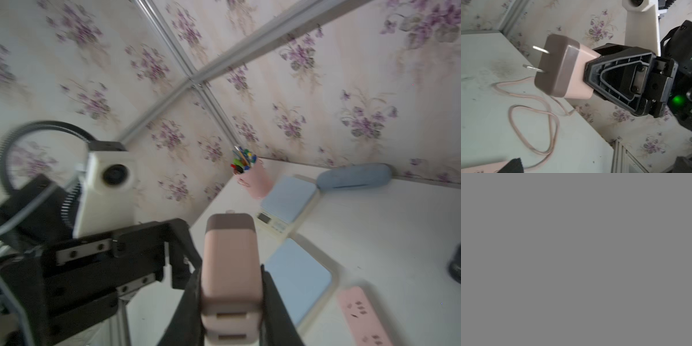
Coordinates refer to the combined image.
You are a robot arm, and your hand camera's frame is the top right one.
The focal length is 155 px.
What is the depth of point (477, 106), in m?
0.403
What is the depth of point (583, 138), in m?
0.618
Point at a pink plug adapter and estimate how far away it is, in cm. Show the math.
Pixel: (563, 68)
Edges: (560, 97), (576, 41)
Size in the image = √((576 − 560)² + (97 − 41)²) = 58 px
Physical size ≈ 4.1 cm
Depth = focal length × physical size ÷ size in the image = 155 × 4.1 ÷ 58 = 11.0 cm
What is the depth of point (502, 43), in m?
0.630
